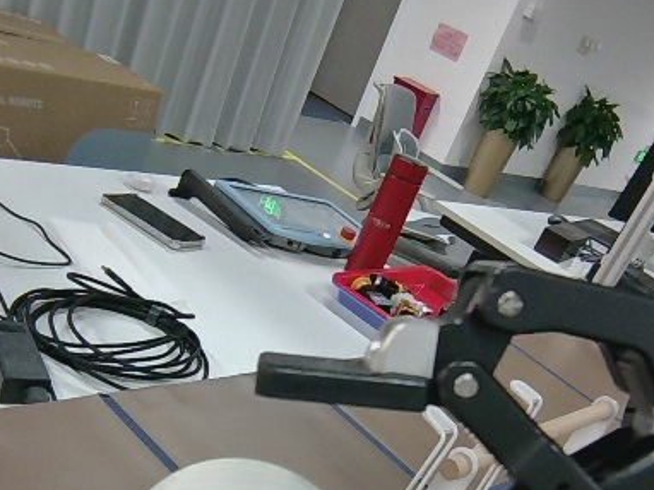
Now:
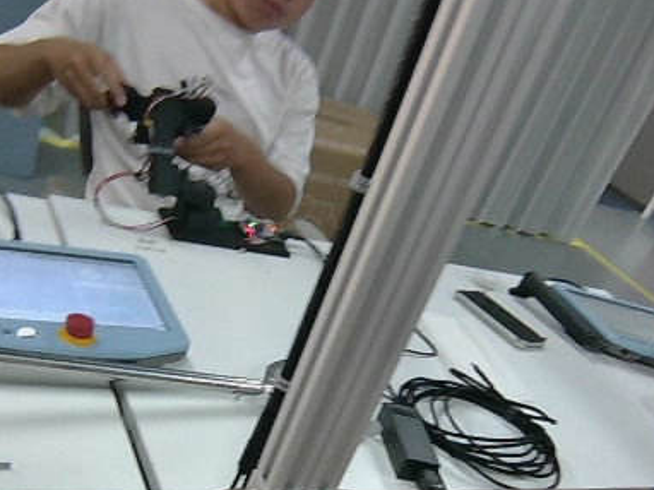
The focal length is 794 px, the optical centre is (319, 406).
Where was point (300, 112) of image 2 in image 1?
out of view
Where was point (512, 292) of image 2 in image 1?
[172, 193]
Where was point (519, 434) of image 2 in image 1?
[159, 334]
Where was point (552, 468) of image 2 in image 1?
[198, 365]
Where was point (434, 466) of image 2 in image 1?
[42, 382]
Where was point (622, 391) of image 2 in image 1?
[287, 282]
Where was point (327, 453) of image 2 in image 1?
out of view
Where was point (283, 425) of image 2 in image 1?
out of view
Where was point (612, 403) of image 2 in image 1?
[274, 295]
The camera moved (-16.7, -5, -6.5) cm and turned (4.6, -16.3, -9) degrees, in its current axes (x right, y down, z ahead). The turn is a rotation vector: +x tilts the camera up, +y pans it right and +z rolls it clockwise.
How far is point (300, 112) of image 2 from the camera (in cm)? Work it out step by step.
Same point in image 1: out of view, so can't triangulate
Estimated depth: about 161.2 cm
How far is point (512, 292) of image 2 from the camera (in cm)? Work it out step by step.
Same point in image 1: (172, 193)
Lens distortion: small
With the camera's turn undone = (172, 193) rotated by (-4.6, 16.3, 9) degrees = (429, 259)
Disparity in x = 429 - 512 = -83 px
Pixels from centre = 429 - 319 = 110 px
Depth = (focal length * move right - pixels from centre * move ahead) / disparity = (794 * (-16.7) - 110 * (-6.5)) / (-83) = (-13259.8 - (-715)) / (-83) = -12544.8 / (-83) = 151.1 cm
